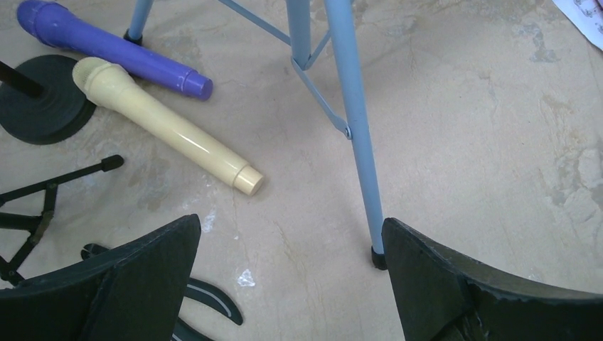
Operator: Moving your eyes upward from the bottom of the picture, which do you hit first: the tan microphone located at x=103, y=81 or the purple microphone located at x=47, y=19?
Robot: the tan microphone
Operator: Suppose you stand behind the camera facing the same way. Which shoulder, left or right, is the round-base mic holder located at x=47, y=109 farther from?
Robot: right
